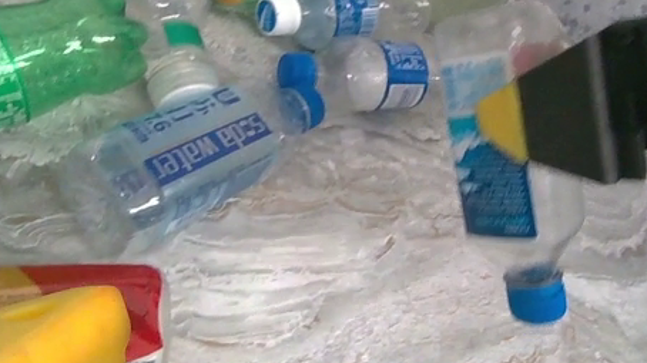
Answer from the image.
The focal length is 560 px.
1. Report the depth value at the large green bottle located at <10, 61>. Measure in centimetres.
26.4
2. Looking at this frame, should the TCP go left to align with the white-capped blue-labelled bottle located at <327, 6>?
Yes
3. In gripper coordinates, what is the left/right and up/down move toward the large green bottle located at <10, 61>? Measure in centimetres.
left 18.7 and down 2.3
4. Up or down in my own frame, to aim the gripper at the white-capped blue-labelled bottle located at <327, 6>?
down
